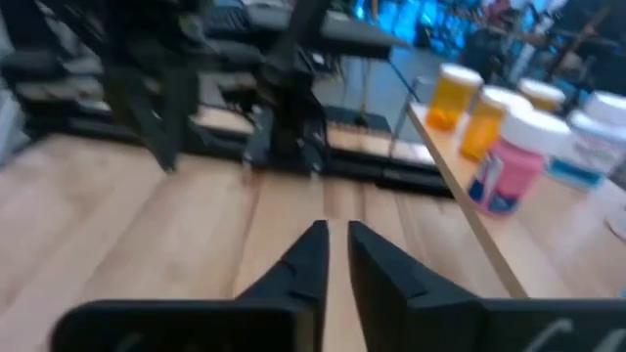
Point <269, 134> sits 19.7 inches from the camera.
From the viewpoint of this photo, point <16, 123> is 16.6 inches away.
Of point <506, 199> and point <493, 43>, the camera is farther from point <493, 43>.
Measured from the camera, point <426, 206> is 19.7 inches away.
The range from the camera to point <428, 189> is 20.7 inches.
